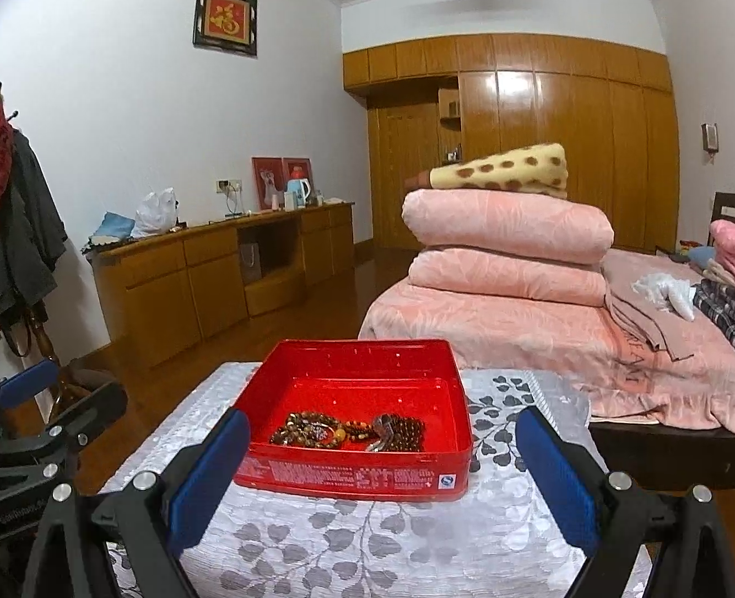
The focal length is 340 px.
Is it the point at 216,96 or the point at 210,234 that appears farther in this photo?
the point at 216,96

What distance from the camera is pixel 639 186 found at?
231.9 cm

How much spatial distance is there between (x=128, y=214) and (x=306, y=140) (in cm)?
189.6

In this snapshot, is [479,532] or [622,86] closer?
[479,532]

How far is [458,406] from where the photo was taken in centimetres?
37.2

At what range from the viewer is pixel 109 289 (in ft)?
4.469

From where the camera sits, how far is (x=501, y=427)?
368 mm

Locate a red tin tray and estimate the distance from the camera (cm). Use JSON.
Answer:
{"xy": [355, 352], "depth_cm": 48.5}

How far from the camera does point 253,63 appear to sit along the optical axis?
86.64 inches

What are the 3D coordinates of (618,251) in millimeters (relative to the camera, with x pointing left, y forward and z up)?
(-1584, 1710, 332)

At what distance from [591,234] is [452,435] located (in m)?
0.751

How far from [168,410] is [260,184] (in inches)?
76.55

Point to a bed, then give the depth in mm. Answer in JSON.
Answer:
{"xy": [547, 322], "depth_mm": 800}

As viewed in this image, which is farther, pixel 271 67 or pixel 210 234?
pixel 271 67

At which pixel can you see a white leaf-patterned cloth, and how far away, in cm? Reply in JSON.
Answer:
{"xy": [382, 576], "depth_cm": 20.3}

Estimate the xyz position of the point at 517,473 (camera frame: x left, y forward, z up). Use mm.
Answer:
(-156, 295, -180)

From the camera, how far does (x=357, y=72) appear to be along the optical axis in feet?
10.636

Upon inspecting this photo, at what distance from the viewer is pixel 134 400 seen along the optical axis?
1.271 m

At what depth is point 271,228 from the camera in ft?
7.788

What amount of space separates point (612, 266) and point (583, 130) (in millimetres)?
2191

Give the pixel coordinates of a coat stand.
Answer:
(47,347)
